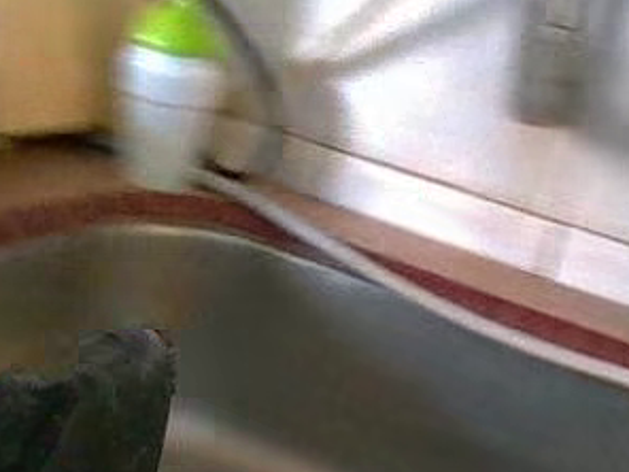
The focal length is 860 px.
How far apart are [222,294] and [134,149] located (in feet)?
0.320

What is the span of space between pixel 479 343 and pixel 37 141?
0.296m

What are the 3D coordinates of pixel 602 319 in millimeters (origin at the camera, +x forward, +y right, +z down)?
(468, 163, 47)

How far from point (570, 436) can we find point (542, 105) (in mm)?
172

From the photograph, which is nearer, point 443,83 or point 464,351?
point 464,351

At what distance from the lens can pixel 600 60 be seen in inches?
19.00

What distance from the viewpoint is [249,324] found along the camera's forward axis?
1.655 ft

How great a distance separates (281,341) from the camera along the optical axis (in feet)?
1.637

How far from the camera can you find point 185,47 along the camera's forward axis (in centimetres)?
48.9

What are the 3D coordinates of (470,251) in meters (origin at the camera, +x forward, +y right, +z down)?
(0.534, 0.099, 0.010)

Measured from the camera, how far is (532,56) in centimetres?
43.2

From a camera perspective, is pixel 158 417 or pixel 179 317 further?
pixel 179 317

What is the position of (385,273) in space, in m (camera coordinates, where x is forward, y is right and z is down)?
(0.471, 0.040, 0.021)

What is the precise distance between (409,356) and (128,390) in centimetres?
38.9

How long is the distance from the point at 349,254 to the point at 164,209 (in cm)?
11.3

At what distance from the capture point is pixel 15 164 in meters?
0.497

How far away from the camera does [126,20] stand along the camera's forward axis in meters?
0.557

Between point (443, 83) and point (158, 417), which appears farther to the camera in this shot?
point (443, 83)

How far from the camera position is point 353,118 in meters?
0.557

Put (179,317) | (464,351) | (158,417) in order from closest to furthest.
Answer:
1. (158,417)
2. (464,351)
3. (179,317)

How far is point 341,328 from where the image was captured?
1.577ft

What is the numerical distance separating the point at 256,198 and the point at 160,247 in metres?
0.063

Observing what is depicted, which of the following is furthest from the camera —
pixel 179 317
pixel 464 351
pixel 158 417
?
pixel 179 317
